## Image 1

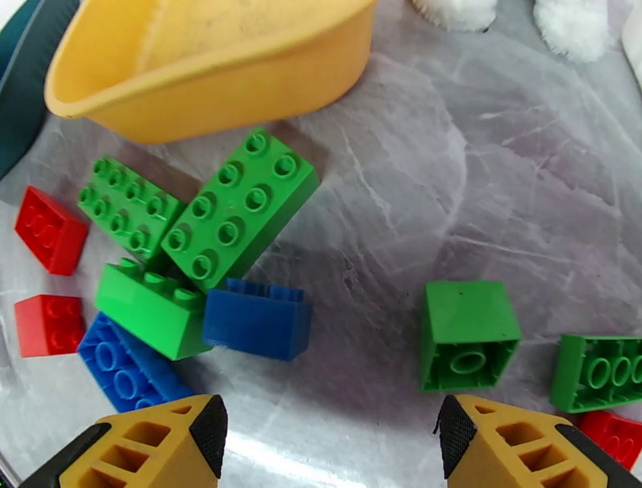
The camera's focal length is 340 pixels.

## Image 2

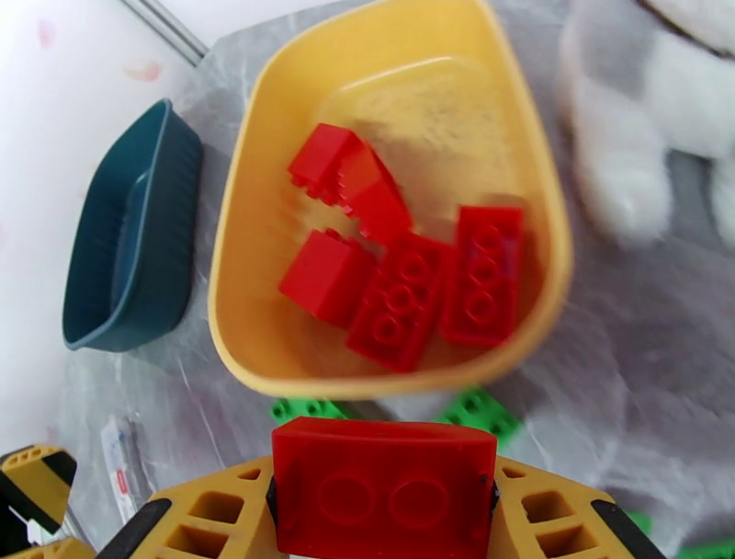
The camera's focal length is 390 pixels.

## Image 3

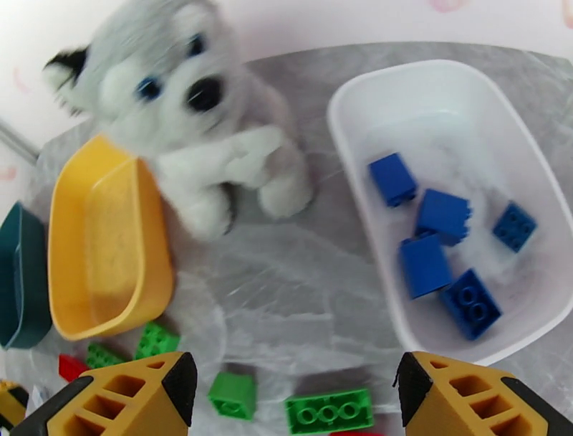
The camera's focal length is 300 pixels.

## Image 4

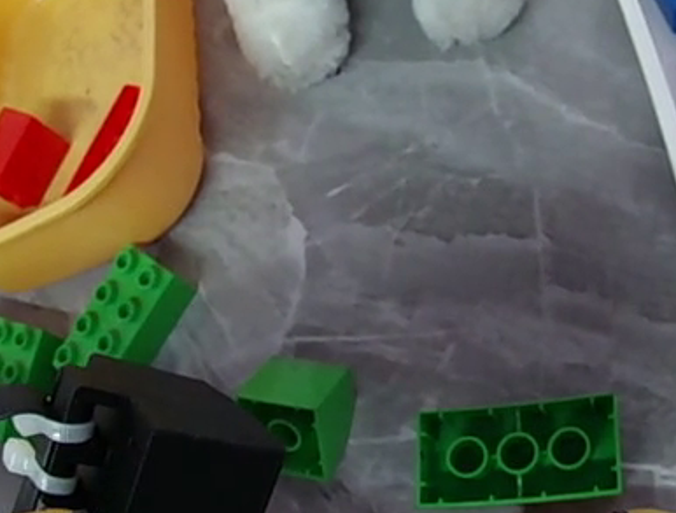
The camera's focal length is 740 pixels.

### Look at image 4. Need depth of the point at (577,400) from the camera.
~21 cm

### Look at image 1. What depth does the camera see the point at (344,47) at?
~10 cm

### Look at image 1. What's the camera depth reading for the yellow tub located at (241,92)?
~11 cm

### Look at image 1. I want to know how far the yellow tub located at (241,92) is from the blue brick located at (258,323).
~8 cm

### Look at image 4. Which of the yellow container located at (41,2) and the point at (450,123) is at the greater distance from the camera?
The yellow container located at (41,2)

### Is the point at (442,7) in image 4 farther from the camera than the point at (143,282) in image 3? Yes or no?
Yes

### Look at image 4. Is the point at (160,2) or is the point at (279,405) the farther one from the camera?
The point at (160,2)

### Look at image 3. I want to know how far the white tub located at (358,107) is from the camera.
~26 cm

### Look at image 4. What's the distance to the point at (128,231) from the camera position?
~30 cm

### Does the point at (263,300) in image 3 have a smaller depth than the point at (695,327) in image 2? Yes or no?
No

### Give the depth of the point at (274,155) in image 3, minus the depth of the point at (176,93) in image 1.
12 cm

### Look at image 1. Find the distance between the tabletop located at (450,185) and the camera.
~14 cm

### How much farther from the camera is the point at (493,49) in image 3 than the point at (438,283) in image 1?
18 cm

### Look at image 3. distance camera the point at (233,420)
~22 cm

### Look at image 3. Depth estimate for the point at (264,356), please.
~24 cm

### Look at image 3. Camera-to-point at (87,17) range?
~26 cm

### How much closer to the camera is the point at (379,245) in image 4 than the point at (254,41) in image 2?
12 cm

